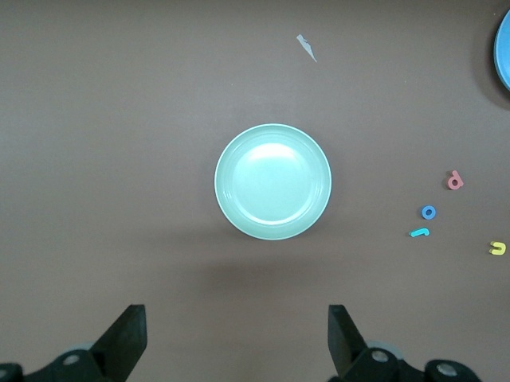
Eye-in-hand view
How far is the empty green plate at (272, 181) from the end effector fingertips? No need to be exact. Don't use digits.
thirty-nine centimetres
